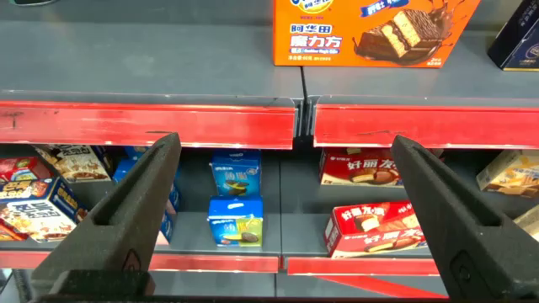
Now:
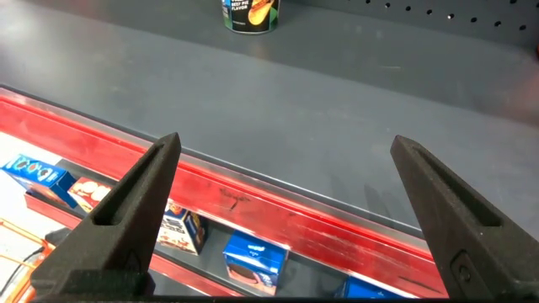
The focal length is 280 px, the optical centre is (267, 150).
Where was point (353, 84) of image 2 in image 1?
[121, 27]
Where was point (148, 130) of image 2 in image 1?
out of view
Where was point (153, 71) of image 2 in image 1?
out of view
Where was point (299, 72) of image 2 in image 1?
[77, 27]
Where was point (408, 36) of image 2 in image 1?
out of view
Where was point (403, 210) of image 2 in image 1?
[135, 88]
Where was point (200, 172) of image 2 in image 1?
out of view
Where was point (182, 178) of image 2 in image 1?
out of view
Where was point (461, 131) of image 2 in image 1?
[194, 40]
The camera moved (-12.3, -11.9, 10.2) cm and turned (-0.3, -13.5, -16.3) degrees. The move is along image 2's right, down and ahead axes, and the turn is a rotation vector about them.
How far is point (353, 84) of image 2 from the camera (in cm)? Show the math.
Same point in image 1: (121, 27)
Lens distortion: small
With the camera's turn undone = (121, 27) rotated by (0.3, 13.5, 16.3) degrees = (232, 10)
Shift in x = 232 - 353 = -121 px
Pixels from centre = 232 - 267 = -35 px
Depth = (focal length · move right - pixels from centre · move ahead) / shift = (280 · (-12.3) - (-35) · 10.2) / (-121) = (-3444 - (-357)) / (-121) = -3087 / (-121) = 25.5 cm
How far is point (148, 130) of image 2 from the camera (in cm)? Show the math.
Same point in image 1: out of view, so can't triangulate
Depth ≈ 20.8 cm
